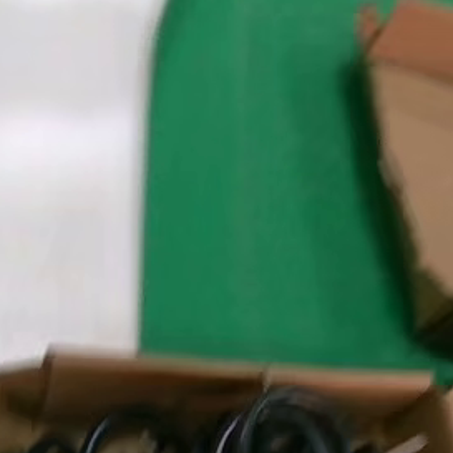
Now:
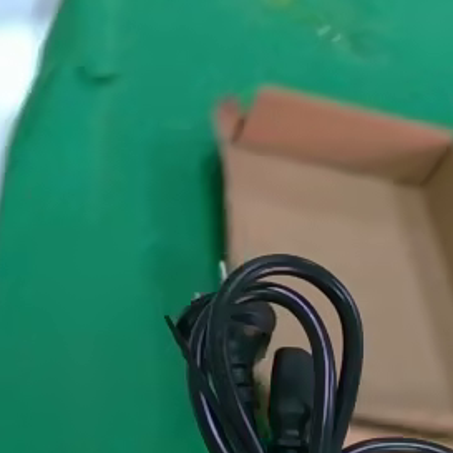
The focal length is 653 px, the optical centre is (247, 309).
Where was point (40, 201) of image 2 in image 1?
[189, 98]
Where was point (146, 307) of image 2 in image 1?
[296, 205]
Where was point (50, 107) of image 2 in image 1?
[190, 8]
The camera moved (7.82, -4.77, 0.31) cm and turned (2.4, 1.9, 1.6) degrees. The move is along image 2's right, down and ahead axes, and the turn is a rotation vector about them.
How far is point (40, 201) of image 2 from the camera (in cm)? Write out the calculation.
Match in image 1: (189, 98)
Lens distortion: small
With the camera's turn undone = (189, 98) rotated by (-2.4, -1.9, -1.6) degrees = (163, 129)
Disparity in x = 163 - 40 = 123 px
Pixels from centre = 163 - 247 = -84 px
Depth = (focal length × move right - pixels from centre × move ahead) / disparity = (653 × 7.82 - (-84) × 0.31) / 123 = (5106.46 - (-26.04)) / 123 = 5132.5 / 123 = 41.7 cm
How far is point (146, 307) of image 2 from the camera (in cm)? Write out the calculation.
Match in image 1: (296, 205)
Lens distortion: small
With the camera's turn undone = (296, 205) rotated by (-2.4, -1.9, -1.6) degrees = (272, 232)
Disparity in x = 272 - 146 = 126 px
Pixels from centre = 272 - 247 = 25 px
Depth = (focal length × move right - pixels from centre × move ahead) / disparity = (653 × 7.82 - 25 × 0.31) / 126 = (5106.46 - 7.75) / 126 = 5098.71 / 126 = 40.5 cm
